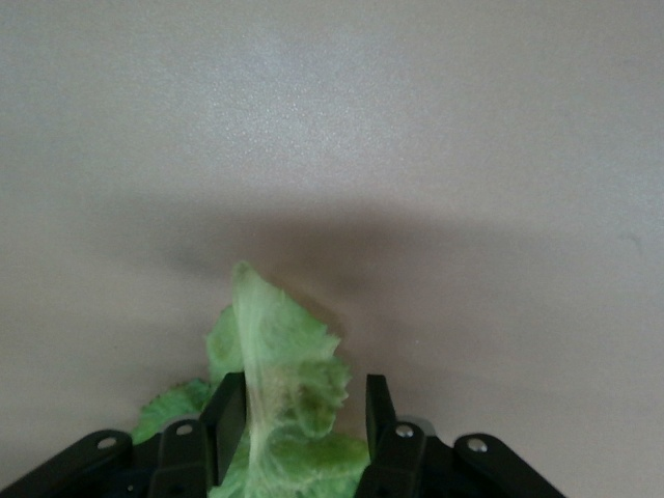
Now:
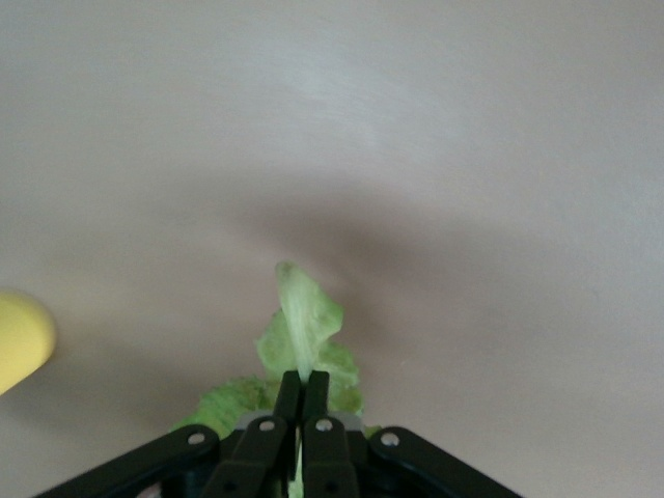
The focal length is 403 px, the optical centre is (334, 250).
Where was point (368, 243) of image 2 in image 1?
[288, 209]
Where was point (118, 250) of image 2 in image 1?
out of view
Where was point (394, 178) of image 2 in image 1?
[311, 103]
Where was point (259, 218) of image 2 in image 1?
[116, 194]
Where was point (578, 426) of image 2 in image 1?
[639, 441]
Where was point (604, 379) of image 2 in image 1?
out of view
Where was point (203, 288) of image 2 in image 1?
[50, 316]
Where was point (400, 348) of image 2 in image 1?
[363, 363]
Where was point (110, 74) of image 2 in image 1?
out of view
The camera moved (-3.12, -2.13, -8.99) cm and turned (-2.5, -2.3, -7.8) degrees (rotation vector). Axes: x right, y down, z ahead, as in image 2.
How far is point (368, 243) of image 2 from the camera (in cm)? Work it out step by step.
In image 1: (288, 209)
Lens distortion: small
With the camera's turn undone = (288, 209) rotated by (2.5, 2.3, 7.8) degrees = (311, 187)
Parallax in x = 311 - 368 = -57 px
Pixels from centre = 311 - 334 = -23 px
Depth = (focal length · move right - pixels from centre · move ahead) / parallax = (403 · (-3.12) - (-23) · (-8.99)) / (-57) = (-1257.36 - 206.77) / (-57) = -1464.13 / (-57) = 25.7 cm
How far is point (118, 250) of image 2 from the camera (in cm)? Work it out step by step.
In image 1: out of view, so can't triangulate
Depth by eye ≈ 26.4 cm
